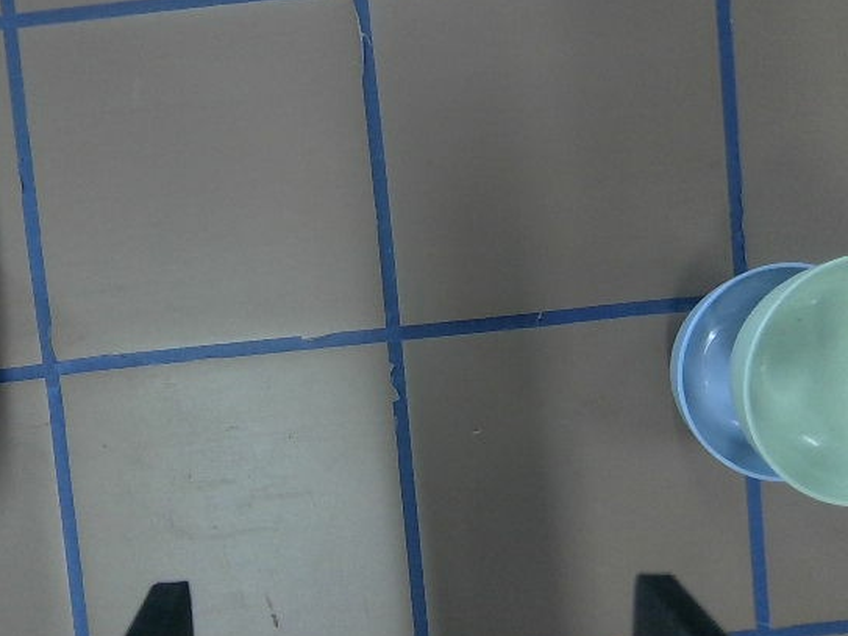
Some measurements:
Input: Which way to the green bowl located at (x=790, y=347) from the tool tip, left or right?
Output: right
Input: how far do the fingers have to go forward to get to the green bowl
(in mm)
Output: 306
